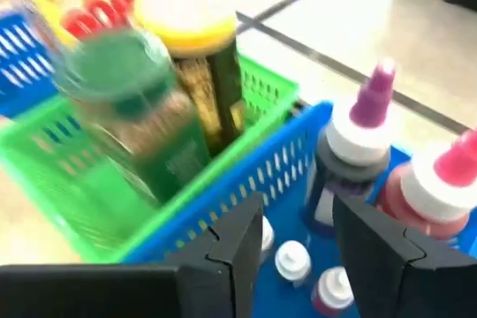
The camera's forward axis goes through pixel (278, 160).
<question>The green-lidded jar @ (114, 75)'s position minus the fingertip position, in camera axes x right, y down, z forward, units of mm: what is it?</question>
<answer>(-73, -50, 1)</answer>
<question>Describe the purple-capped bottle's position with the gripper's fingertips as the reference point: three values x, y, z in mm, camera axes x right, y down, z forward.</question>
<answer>(21, -17, 13)</answer>
